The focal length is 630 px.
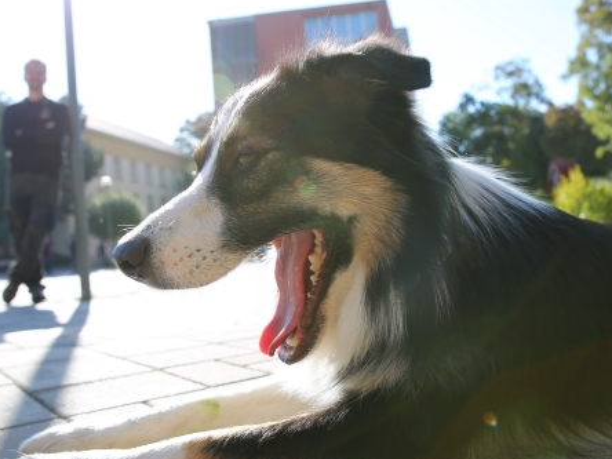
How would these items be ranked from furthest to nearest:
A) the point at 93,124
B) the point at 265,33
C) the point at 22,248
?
the point at 93,124
the point at 265,33
the point at 22,248

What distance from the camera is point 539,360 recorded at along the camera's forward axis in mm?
2056

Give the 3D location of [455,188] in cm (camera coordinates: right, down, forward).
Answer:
(56, -16, 235)

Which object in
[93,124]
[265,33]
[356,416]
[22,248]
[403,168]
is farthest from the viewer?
[93,124]

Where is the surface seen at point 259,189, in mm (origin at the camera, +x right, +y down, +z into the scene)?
(-163, -144, 2350)

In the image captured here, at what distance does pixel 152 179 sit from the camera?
6366 centimetres

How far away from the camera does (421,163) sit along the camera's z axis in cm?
230

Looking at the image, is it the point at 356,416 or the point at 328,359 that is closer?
the point at 356,416

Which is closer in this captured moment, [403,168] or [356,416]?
[356,416]

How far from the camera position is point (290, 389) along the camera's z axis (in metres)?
2.54

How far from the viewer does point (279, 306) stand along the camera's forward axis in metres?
2.50

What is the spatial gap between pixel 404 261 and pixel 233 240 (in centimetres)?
62

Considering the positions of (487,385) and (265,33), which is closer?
(487,385)

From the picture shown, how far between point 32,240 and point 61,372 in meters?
4.71

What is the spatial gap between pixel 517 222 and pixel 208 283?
1.16m

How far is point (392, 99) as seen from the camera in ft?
7.63

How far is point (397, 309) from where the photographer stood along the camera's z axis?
85.2 inches

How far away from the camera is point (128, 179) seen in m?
59.9

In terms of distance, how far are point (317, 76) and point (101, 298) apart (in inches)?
332

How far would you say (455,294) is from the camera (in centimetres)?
209

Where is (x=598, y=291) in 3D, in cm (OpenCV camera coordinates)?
(107, 23, 221)

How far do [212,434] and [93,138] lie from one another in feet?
185

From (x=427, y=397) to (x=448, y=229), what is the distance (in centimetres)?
61
